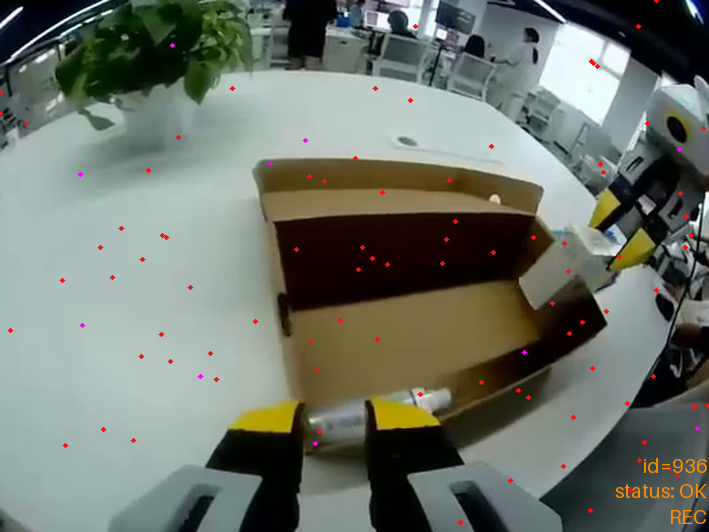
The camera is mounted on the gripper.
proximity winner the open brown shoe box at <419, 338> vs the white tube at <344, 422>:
the white tube
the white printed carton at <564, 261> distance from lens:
14.7 cm
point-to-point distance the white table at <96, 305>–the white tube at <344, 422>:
27.3 cm
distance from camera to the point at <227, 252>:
27.9 cm
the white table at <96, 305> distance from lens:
20.4 cm
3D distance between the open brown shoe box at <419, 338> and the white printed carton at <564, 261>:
14.7 cm
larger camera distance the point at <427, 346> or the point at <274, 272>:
the point at <427, 346>
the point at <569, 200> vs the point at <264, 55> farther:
the point at <264, 55>
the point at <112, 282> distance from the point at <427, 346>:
33.5 cm
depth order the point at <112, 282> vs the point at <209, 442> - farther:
the point at <112, 282>
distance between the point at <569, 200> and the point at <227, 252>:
77.3 cm
